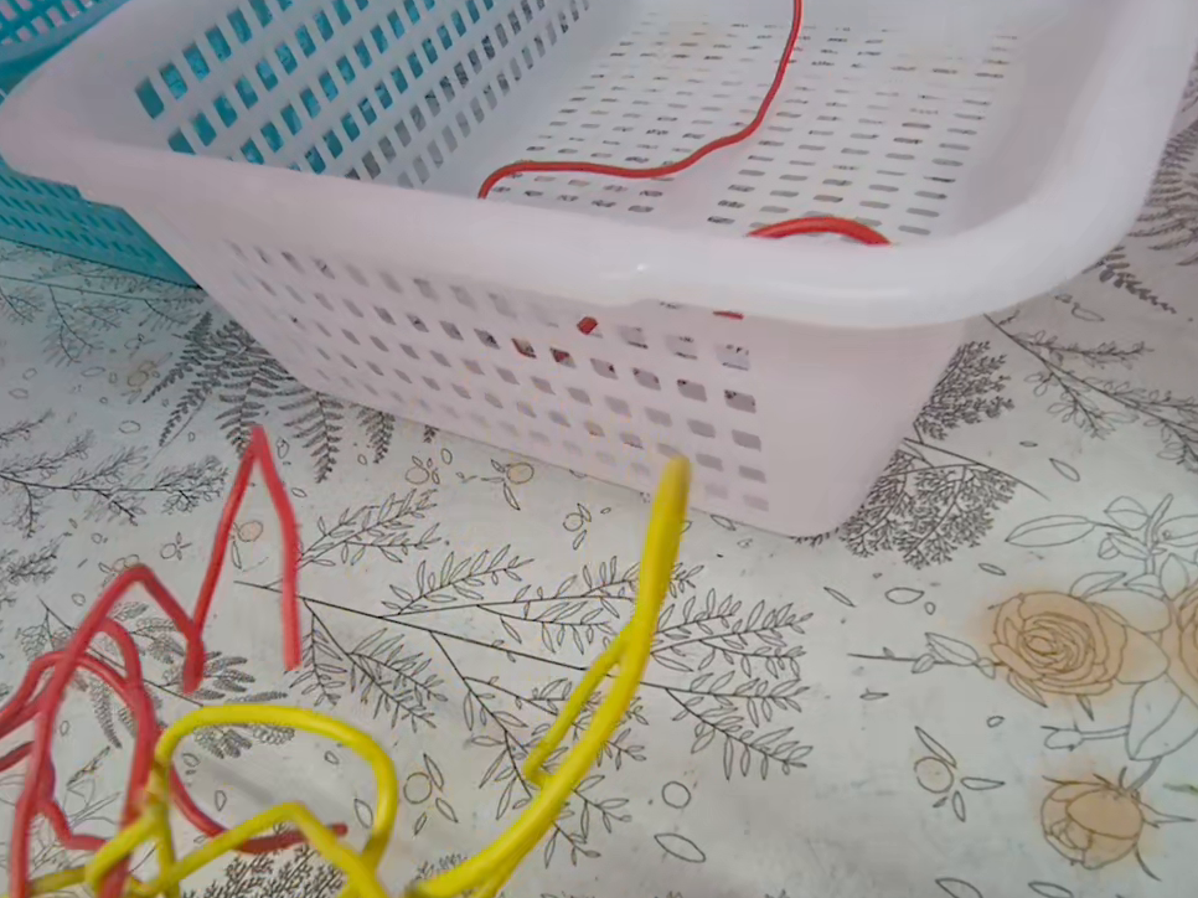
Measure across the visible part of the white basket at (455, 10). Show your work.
Real size ≈ 20.4 cm
Edge pixels: (82, 190), (1144, 190)
Size in the image = 1144 - 82 = 1062 px
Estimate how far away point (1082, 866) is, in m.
0.164
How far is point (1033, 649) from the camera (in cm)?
19.1
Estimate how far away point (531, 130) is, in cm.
35.9
